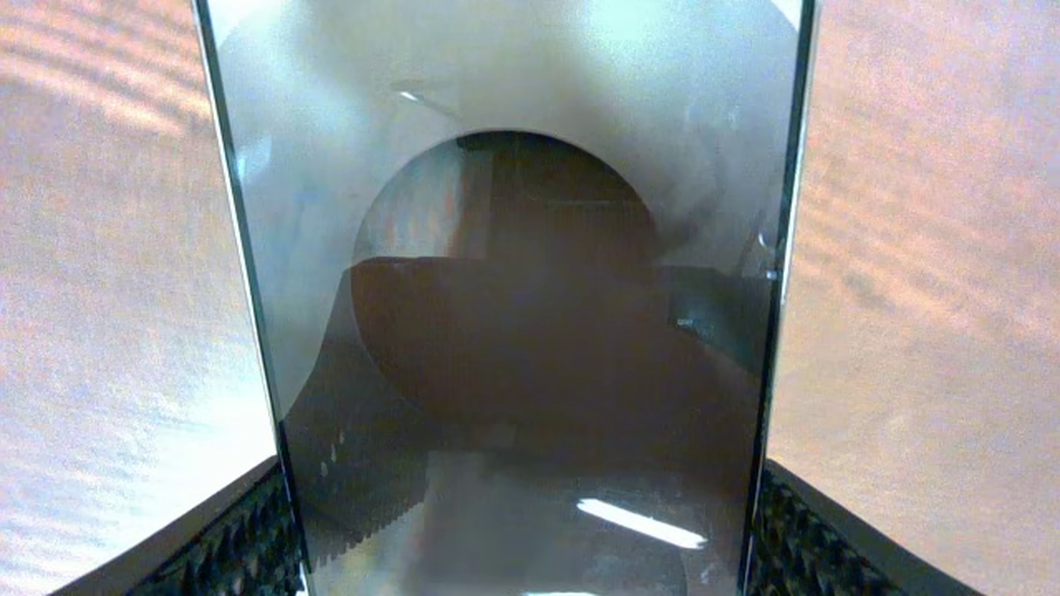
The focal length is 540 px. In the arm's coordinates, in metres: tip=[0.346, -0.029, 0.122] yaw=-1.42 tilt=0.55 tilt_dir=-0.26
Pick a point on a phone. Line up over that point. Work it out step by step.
Phone: at (514, 163)
Where the gripper would land: (527, 488)
Error right in the image ≈ -0.007 m
Error up in the image ≈ 0.052 m
Image right, in the arm's axes = (cos(yaw), sin(yaw)) = (cos(-1.42), sin(-1.42)) = (0.150, -0.989)
Image up, in the arm's axes = (-sin(yaw), cos(yaw)) = (0.989, 0.150)
Move = error right · image right + error up · image up = -0.007 · (0.150, -0.989) + 0.052 · (0.989, 0.150) = (0.050, 0.015) m
New position = tip + move = (0.346, -0.029) + (0.050, 0.015) = (0.396, -0.014) m
Distance to move = √(0.050² + 0.015²) = 0.052 m
Lined up to begin with (within 0.02 m)? 0.052 ≥ 0.02, so no
